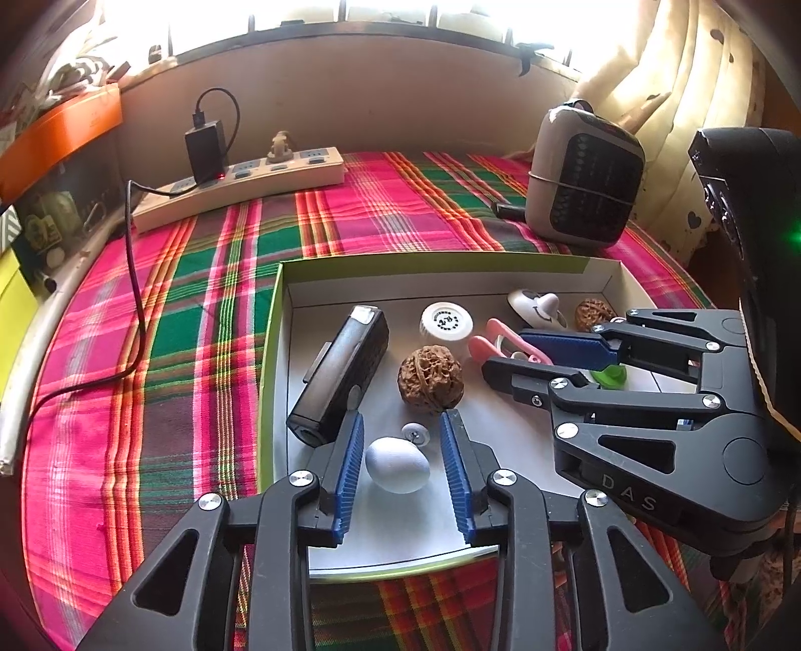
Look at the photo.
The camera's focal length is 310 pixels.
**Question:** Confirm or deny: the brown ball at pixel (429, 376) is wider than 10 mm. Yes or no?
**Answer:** Yes

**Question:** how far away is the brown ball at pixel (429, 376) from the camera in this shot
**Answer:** 126 mm

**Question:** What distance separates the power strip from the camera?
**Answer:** 278 mm

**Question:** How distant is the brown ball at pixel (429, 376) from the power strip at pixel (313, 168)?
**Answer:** 268 mm

